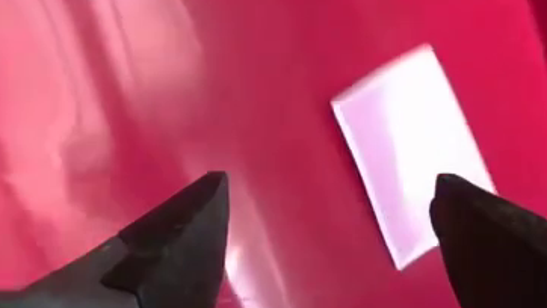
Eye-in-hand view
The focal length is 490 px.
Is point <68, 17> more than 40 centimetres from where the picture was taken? no
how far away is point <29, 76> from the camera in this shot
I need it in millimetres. 201 millimetres
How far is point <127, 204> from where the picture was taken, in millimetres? 212 millimetres
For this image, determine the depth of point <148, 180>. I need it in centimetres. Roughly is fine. 21 centimetres
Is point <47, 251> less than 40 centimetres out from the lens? yes
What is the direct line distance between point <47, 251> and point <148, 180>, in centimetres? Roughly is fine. 5 centimetres
